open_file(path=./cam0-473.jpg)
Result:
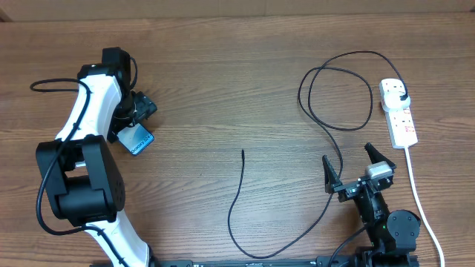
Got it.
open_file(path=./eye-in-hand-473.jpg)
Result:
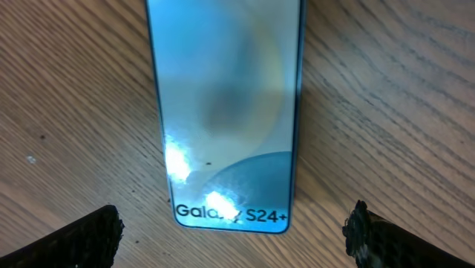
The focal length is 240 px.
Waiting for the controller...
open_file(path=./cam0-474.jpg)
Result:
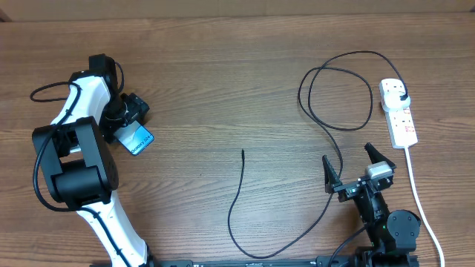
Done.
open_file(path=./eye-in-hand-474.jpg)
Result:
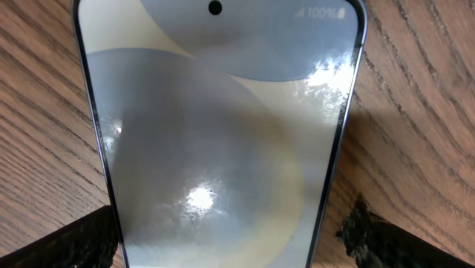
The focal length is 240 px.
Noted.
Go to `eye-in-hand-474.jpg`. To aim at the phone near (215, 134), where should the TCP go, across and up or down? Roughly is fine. 1 centimetre to the left, 4 centimetres up
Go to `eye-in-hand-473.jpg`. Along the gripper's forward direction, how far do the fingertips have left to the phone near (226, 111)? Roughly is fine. 5 centimetres
